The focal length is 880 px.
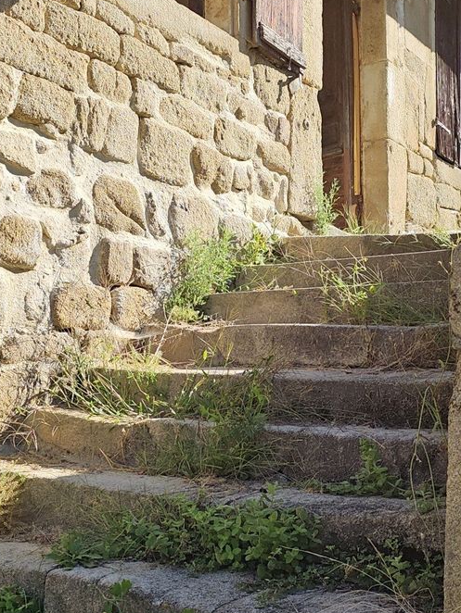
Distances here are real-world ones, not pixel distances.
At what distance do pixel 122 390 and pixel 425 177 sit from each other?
4.36m

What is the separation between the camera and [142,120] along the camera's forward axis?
428cm

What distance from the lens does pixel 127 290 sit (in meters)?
4.13

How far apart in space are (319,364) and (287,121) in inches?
94.1

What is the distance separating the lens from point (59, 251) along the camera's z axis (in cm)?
385

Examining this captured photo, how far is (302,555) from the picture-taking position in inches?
91.1

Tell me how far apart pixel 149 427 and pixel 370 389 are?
0.82 meters

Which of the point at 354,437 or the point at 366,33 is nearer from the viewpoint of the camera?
the point at 354,437

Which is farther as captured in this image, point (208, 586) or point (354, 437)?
point (354, 437)

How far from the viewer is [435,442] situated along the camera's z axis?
2.52 m

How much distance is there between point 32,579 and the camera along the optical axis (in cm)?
248

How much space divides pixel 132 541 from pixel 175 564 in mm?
173

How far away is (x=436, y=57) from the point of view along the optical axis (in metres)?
7.48

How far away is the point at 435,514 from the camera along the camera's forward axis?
7.23 feet

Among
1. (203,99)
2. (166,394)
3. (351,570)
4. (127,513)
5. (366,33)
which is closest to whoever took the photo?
(351,570)

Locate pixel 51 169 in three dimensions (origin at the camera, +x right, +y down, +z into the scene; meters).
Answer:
(-0.77, -0.58, 3.82)

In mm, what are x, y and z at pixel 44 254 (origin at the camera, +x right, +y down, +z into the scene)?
(-794, -220, 3775)

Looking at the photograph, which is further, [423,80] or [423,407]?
[423,80]

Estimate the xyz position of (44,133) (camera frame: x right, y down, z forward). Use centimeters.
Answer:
(-79, -73, 381)

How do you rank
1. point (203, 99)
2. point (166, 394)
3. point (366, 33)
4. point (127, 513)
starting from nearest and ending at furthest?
point (127, 513)
point (166, 394)
point (203, 99)
point (366, 33)

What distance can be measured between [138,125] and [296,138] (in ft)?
4.81

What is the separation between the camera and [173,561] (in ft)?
8.07

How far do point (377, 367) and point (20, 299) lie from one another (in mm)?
1502
